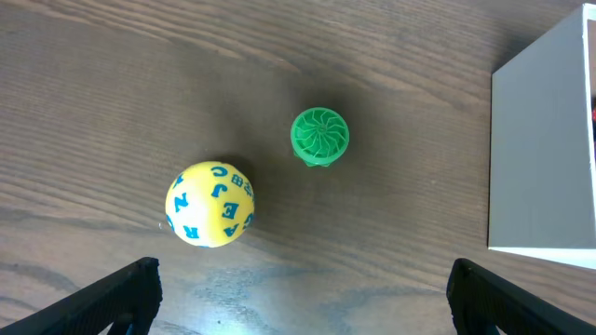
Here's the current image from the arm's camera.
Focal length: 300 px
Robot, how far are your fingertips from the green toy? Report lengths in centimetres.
17.9
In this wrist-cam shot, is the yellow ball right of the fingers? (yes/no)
no
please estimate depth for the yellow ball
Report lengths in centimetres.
20.7
